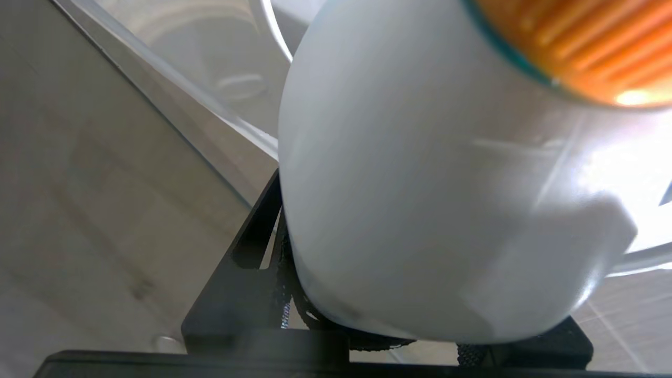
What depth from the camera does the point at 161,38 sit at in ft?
0.753

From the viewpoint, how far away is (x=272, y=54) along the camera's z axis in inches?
8.49

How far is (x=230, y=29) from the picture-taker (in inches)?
8.46

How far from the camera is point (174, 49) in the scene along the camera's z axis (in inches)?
9.15

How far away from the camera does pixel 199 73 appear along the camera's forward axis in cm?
23.9

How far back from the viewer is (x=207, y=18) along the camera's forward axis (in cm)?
21.5

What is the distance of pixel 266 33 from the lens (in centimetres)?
21.0

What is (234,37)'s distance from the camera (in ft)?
0.711

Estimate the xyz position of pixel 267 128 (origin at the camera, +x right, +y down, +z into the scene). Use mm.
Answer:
(-54, -47, 253)

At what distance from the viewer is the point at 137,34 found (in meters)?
0.232
